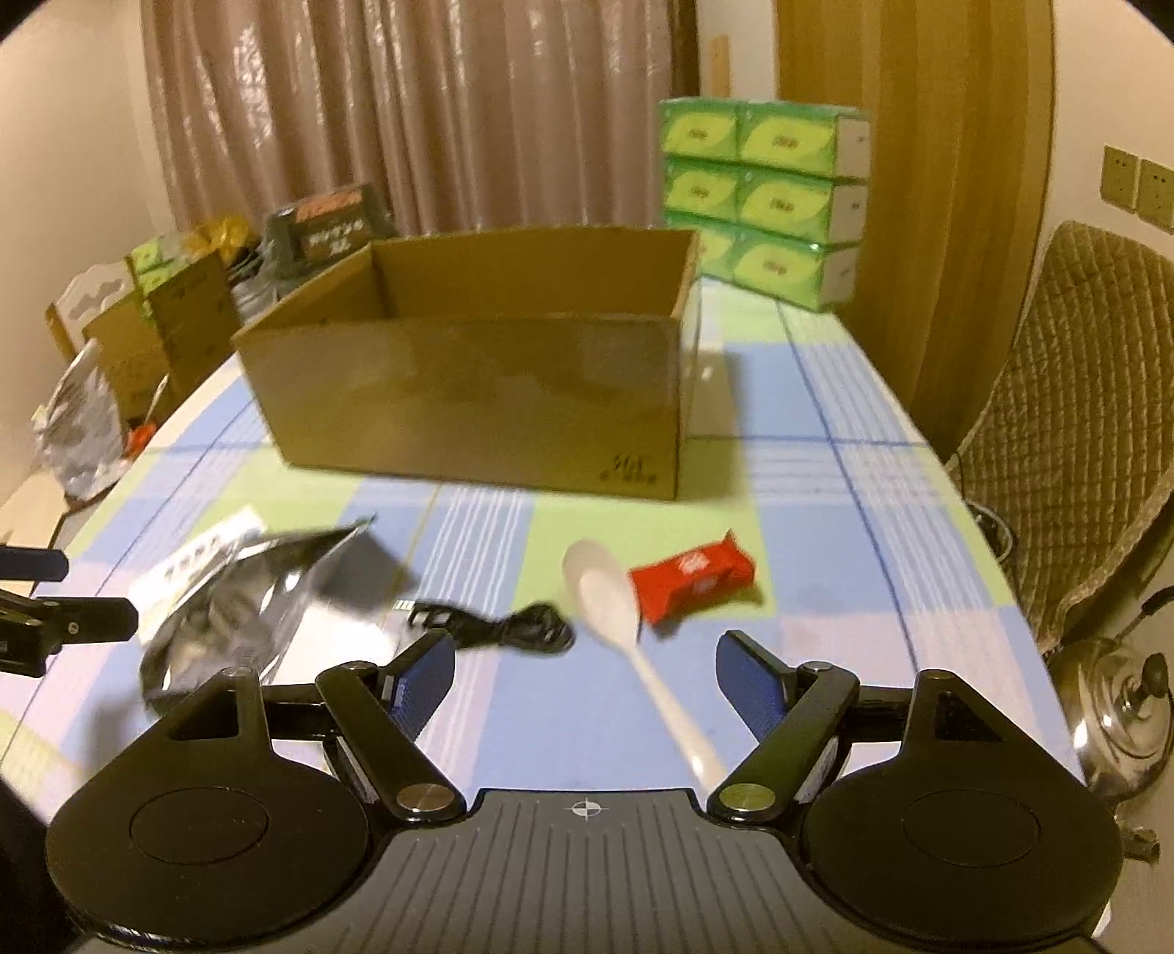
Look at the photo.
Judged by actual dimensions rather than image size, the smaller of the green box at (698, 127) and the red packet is the red packet.
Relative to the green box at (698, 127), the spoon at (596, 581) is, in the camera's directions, 0.13 metres left, 0.51 metres down and 0.26 metres back.
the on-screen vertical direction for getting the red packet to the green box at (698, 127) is up
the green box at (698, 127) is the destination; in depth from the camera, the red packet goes farther
